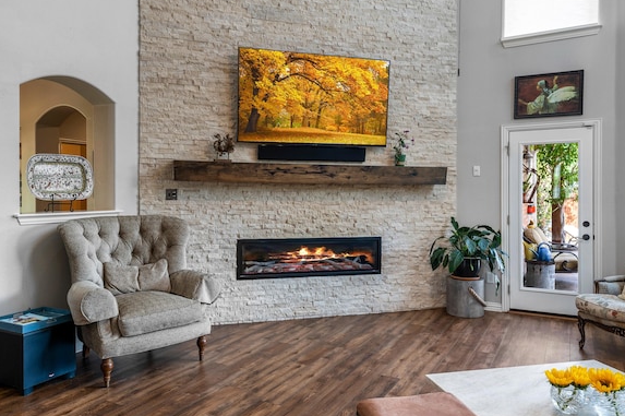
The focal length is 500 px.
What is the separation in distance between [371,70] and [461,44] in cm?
121

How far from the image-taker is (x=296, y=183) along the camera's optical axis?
203 inches

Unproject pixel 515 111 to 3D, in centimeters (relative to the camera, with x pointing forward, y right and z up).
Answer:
(535, 218, 103)

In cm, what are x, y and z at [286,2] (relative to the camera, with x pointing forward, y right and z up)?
(507, -27, 210)

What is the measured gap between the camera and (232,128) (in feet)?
16.2

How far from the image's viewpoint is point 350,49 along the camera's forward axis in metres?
5.28

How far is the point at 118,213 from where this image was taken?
4484mm

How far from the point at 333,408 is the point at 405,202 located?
2921 millimetres

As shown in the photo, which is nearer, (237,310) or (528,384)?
(528,384)

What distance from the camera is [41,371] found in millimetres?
3306

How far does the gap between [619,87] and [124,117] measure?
15.7ft

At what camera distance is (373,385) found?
3.38 meters

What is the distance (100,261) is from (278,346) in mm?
1601

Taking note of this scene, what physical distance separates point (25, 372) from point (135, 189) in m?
1.92

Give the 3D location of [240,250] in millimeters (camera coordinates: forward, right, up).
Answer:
(4997, -722, -425)

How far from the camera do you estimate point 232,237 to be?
4.99 m

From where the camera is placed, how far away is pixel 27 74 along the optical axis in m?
3.63

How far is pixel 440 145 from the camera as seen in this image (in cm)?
560

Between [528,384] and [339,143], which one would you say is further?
[339,143]

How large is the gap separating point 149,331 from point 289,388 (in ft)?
3.43
